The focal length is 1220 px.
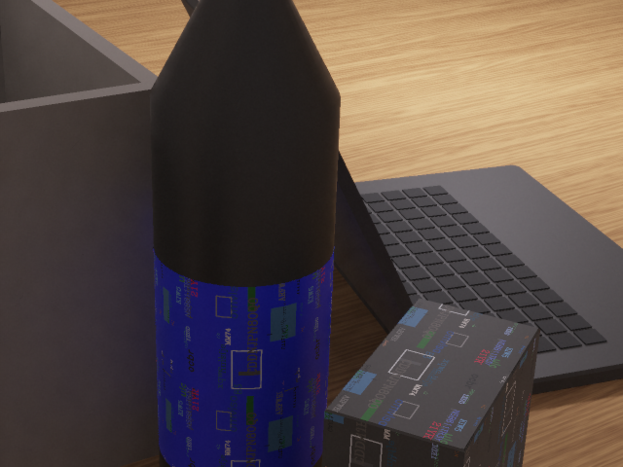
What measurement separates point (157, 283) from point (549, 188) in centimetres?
55.4

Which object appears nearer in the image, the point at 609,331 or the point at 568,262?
the point at 609,331

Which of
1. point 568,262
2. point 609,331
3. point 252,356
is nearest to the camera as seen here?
point 252,356

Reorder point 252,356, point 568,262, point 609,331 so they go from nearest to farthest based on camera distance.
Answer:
point 252,356 < point 609,331 < point 568,262

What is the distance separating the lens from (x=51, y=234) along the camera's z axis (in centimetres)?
60.5

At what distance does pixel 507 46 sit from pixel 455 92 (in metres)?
0.190

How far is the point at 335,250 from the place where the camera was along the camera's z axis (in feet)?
2.817

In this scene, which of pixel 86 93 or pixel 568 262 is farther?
pixel 568 262

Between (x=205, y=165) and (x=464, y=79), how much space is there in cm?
82.6

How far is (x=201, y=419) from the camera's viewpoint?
594 mm

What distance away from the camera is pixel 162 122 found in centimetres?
54.2

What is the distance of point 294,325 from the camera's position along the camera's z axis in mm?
575

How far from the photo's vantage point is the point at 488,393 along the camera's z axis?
0.500 meters

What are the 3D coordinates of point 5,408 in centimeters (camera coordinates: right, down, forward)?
(-15.9, 9.1, 63.2)

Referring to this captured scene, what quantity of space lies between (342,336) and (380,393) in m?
0.326

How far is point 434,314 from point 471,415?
81 millimetres

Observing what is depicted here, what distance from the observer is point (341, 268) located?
2.914 ft

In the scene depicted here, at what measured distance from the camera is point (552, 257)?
913mm

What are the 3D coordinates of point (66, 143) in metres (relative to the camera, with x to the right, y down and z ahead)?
(-0.118, -0.044, 0.590)

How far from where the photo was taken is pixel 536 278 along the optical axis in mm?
879

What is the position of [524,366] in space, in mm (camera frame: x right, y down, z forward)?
(93, 58, 534)

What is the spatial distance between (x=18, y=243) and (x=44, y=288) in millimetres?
30
